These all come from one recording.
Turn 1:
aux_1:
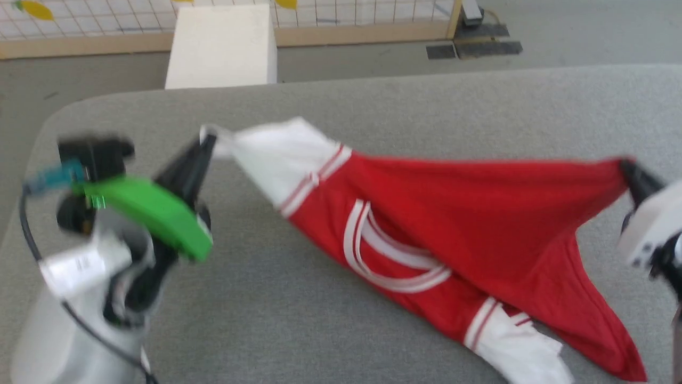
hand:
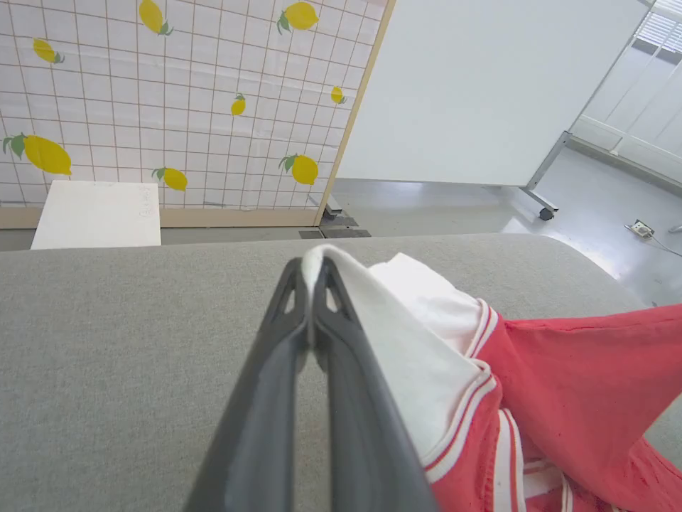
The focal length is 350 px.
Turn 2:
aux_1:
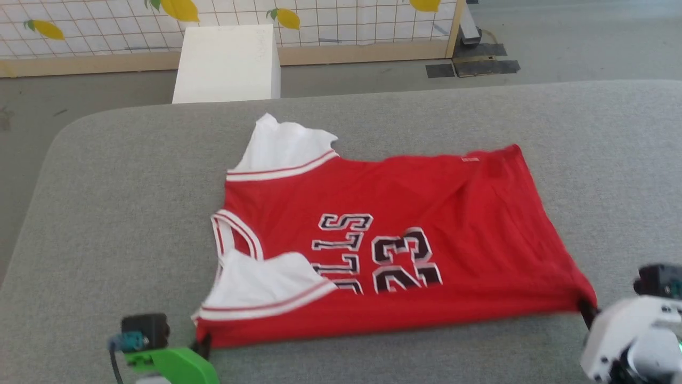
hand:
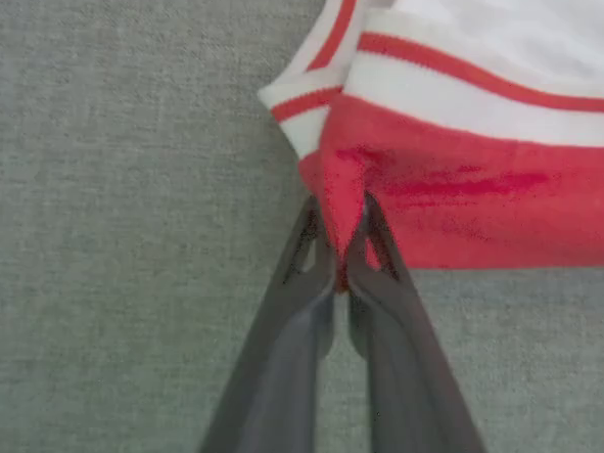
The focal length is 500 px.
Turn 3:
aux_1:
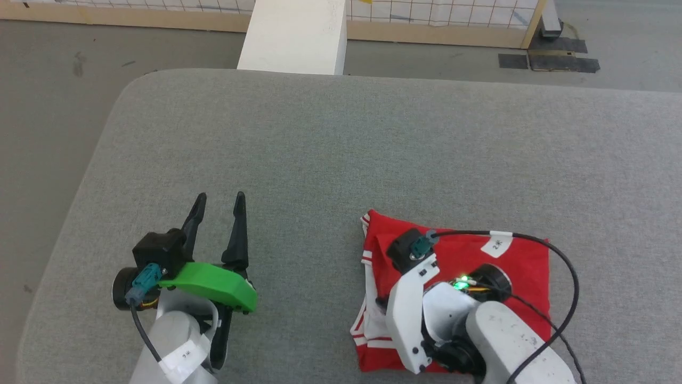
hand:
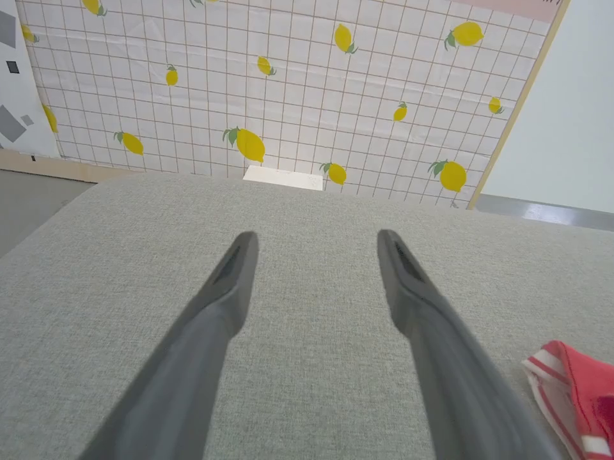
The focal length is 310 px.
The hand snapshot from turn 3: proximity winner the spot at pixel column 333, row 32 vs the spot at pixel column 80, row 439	The spot at pixel column 80, row 439.
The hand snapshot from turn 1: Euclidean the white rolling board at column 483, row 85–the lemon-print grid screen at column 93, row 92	47 in.
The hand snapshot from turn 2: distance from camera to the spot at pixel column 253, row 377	3 in.
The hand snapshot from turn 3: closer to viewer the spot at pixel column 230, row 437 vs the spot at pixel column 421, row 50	The spot at pixel column 230, row 437.
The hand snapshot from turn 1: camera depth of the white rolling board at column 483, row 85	48 in.
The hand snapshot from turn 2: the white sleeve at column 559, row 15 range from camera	5 in.
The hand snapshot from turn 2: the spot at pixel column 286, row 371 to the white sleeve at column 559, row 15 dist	5 in.
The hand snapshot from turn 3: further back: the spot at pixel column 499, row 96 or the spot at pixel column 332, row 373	The spot at pixel column 499, row 96.
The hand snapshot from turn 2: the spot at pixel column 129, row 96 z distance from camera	5 in.
